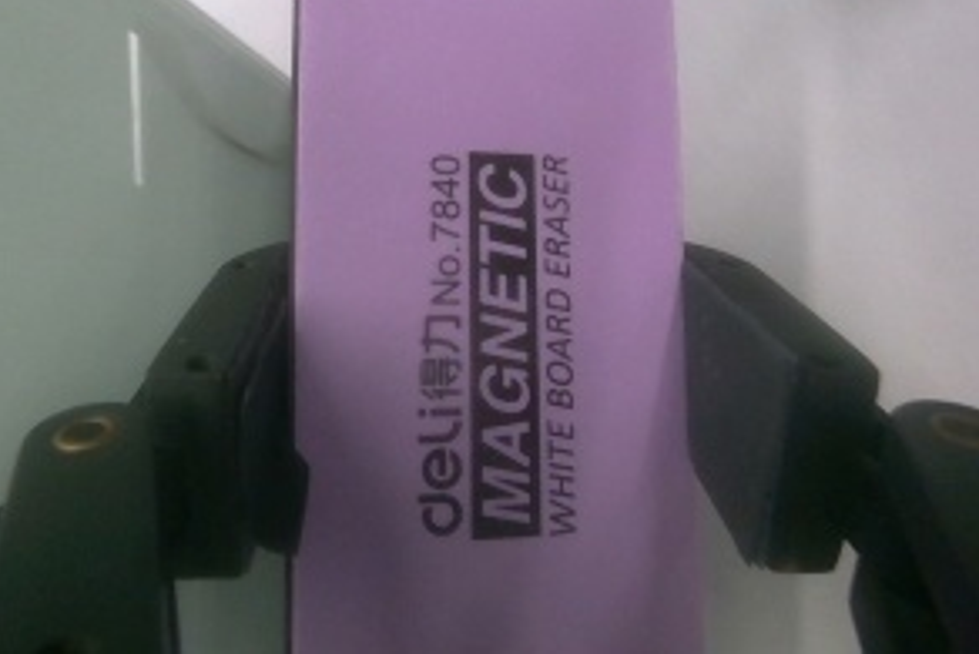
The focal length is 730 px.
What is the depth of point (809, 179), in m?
0.163
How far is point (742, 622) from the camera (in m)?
0.127
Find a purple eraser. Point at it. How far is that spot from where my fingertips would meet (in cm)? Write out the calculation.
Where the fingertips would meet: at (471, 300), depth ≈ 11.4 cm
Purple eraser: at (501, 534), depth ≈ 7.7 cm
Ahead = object depth − fingertip depth = 7.7 − 11.4 = -3.7 cm
Right of the fingertips ≈ 0.0 cm
Down from the fingertips ≈ 2.3 cm
Total distance = √(ahead² + right² + down²) = √((-3.7)² + 0.0² + 2.3²) = 4.4 cm
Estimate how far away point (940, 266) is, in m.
0.144
